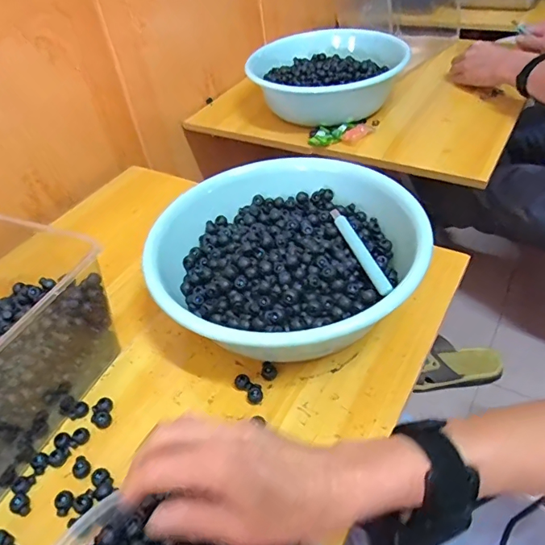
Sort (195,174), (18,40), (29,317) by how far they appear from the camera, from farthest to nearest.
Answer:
(195,174) → (18,40) → (29,317)

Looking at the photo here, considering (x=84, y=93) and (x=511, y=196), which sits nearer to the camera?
(x=84, y=93)

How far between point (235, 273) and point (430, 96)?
1.966ft

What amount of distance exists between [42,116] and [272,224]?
0.426 meters

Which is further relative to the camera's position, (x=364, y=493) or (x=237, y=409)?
(x=237, y=409)

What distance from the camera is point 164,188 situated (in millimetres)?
770

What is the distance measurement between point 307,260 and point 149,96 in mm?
557

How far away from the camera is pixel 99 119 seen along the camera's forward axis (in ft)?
2.571

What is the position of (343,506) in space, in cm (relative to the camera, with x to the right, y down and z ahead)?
(4.1, 13.5, 26.2)

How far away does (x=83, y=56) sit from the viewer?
2.379 ft

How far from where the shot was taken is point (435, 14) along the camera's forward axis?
117.3 cm

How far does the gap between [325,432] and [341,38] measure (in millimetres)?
781

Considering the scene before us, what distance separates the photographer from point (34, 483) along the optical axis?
0.419m

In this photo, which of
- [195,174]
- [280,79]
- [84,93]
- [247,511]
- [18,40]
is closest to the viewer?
[247,511]

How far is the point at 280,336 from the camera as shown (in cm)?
39.7

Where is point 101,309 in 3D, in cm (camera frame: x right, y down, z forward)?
(-17.9, 3.9, 47.6)

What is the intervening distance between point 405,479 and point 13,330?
1.048 ft

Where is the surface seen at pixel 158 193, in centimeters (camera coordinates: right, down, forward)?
(-19.1, -13.1, 76.2)

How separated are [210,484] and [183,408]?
0.204m

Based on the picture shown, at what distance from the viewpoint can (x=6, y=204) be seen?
68.7 centimetres

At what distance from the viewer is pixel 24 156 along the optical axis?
69.7cm

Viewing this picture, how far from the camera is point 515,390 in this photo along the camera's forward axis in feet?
3.231

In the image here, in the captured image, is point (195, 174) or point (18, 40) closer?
point (18, 40)
